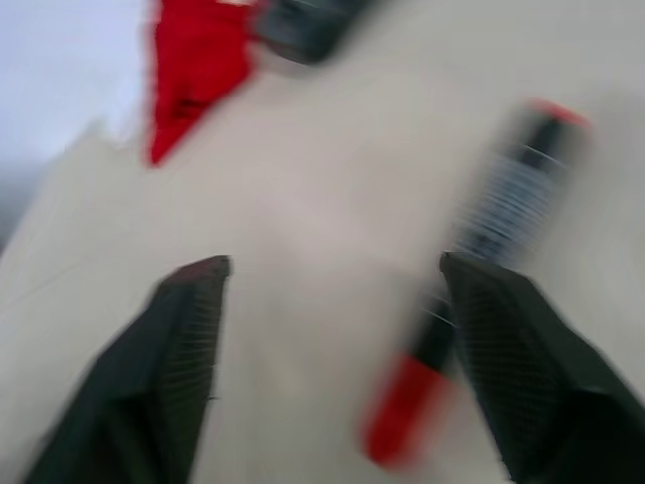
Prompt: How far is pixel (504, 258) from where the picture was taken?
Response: 5 in

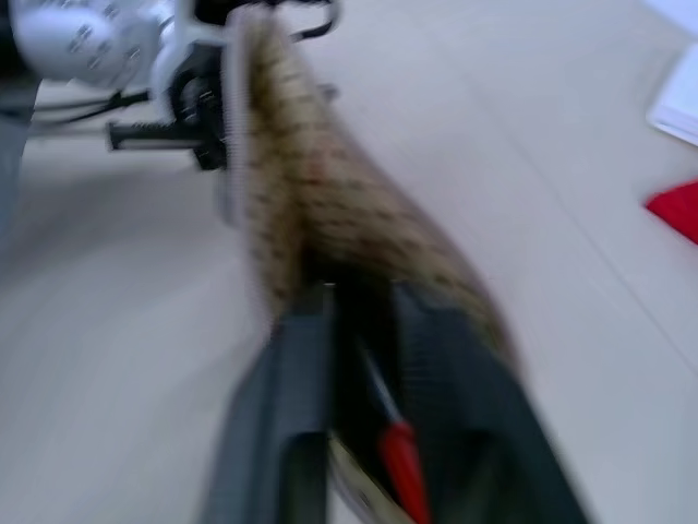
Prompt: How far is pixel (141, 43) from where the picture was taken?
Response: 10 in

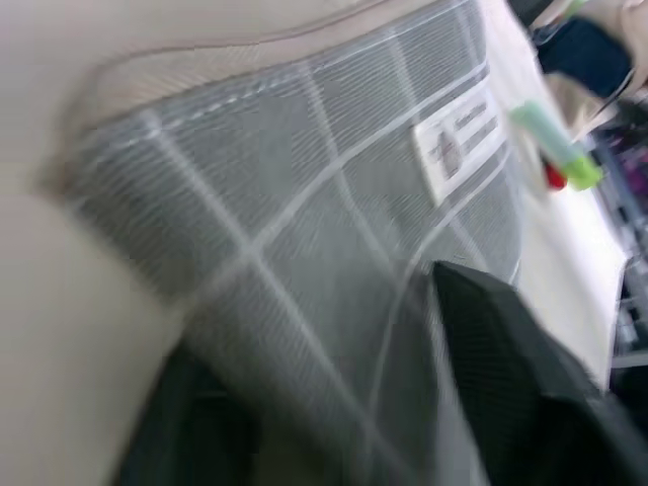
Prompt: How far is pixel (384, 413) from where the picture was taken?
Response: 3 in

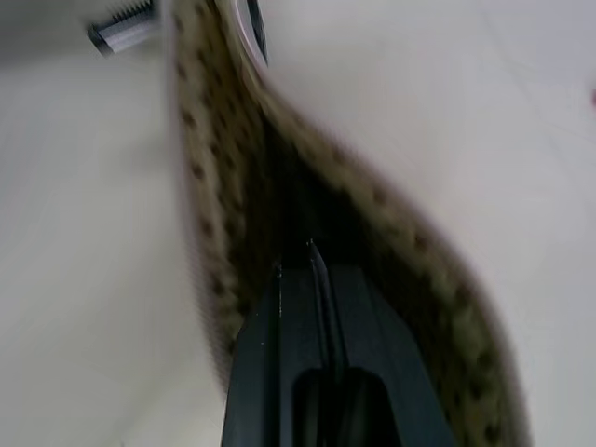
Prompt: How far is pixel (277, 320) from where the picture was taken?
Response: 3 in

